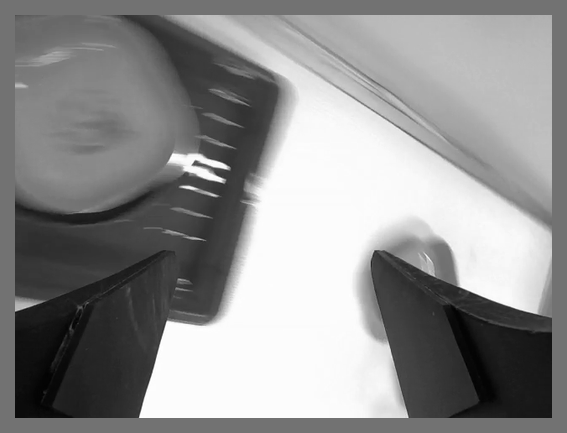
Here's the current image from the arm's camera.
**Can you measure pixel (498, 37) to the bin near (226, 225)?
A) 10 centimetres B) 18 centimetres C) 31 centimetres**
C)

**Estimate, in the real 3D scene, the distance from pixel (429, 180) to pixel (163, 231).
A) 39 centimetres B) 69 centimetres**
A)

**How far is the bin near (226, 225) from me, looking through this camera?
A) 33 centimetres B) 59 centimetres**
A)

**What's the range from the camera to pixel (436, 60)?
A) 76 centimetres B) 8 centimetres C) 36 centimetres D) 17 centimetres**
C)

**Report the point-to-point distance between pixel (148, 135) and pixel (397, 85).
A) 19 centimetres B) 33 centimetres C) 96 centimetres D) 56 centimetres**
B)

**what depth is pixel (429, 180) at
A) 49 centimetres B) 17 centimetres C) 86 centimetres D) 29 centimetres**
A)

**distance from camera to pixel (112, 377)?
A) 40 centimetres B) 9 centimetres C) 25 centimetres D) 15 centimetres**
B)

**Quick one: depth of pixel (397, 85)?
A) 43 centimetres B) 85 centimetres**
A)

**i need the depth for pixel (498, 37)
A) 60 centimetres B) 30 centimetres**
B)

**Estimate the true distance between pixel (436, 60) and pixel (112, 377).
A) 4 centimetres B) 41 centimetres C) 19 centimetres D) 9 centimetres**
B)

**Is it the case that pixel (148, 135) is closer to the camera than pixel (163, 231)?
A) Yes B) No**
A)

